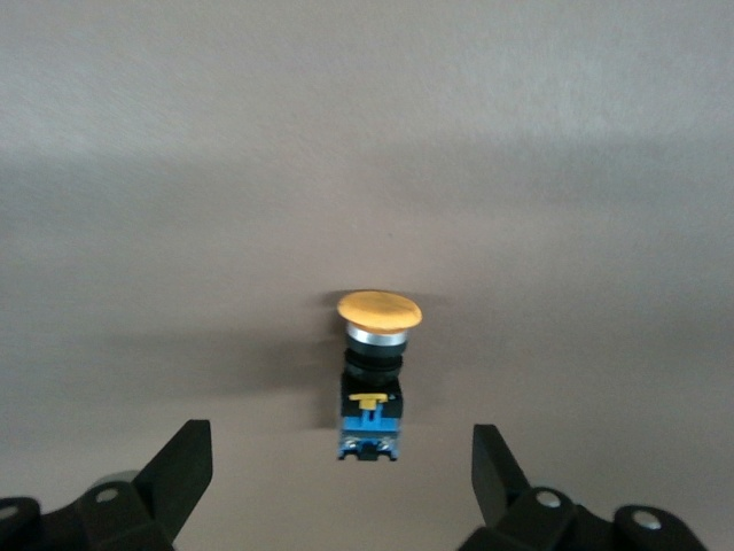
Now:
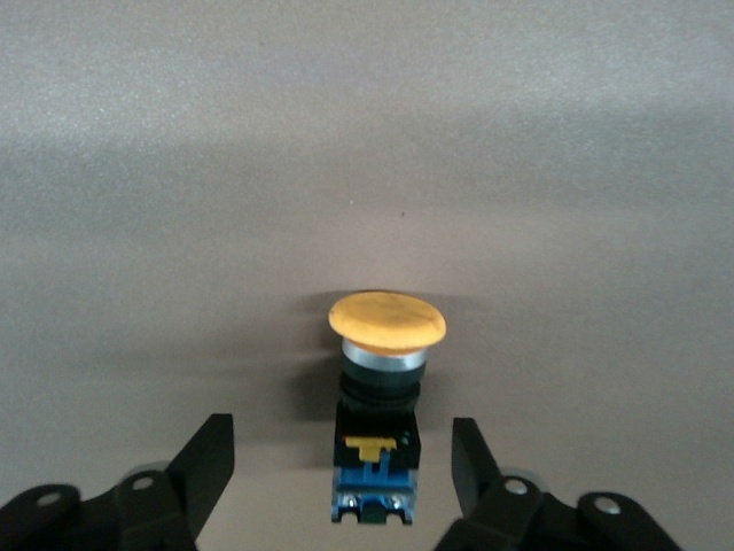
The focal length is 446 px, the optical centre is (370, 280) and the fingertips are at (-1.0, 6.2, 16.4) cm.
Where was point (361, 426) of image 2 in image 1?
[361, 386]
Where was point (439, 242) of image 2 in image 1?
[418, 255]
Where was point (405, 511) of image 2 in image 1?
[392, 451]
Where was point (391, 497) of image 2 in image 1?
[382, 440]
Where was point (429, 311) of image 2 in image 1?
[409, 304]
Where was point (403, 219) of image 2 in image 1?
[390, 239]
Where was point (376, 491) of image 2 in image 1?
[371, 436]
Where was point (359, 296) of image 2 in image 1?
[358, 294]
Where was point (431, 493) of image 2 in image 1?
[411, 437]
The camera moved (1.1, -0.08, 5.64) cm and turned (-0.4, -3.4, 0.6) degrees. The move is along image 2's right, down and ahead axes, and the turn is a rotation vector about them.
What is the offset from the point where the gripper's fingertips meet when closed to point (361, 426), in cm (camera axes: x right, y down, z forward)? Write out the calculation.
Same point in image 1: (361, 386)
Lens distortion: small
Corrected for the turn = (361, 386) rotated by (0.4, 3.4, -0.6) degrees = (389, 383)
Parallax in y = 383 - 426 = -43 px
Pixels from centre = 383 - 280 = 103 px
Depth = (focal length · move down - pixels from centre · move ahead) / parallax = (446 · (-0.08) - 103 · 5.64) / (-43) = (-35.68 - 580.92) / (-43) = -616.6 / (-43) = 14.3 cm
Right of the camera = (x - centre x) · depth / focal length = (361 - 370) · 14.3 / 446 = -0.3 cm
Down from the camera = (y - centre y) · depth / focal length = (426 - 280) · 14.3 / 446 = 4.7 cm
Offset = (right, down, depth) - fingertips = (-0.3, 4.7, 14.3) - (-1.0, 6.2, 16.4) = (0.7, -1.5, -2.1) cm
Between the fingers? maybe
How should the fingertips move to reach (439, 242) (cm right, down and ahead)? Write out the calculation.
Same point in image 1: (418, 255)
Lens distortion: small
Corrected for the turn = (418, 255) rotated by (0.4, 3.4, -0.6) degrees = (445, 251)
Parallax in y = 251 - 242 = 9 px, too small to triangulate
Estimated depth ≈ 15.9 cm
Right of the camera = (x - centre x) · depth / focal length = (439 - 370) · 15.9 / 446 = 2.5 cm
Down from the camera = (y - centre y) · depth / focal length = (242 - 280) · 15.9 / 446 = -1.4 cm
Offset = (right, down, depth) - fingertips = (2.5, -1.4, 15.9) - (-1.0, 6.2, 16.4) = (3.5, -7.6, -0.5) cm
Between the fingers? no
